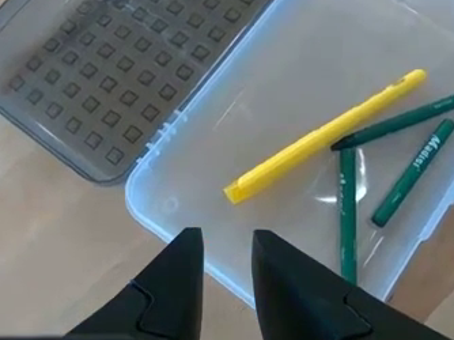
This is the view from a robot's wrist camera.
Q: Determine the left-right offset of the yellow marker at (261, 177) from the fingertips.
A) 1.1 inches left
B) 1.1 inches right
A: B)
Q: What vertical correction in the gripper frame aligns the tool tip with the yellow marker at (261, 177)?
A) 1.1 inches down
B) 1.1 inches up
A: A)
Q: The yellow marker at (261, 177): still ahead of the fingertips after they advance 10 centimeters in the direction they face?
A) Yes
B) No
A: A)
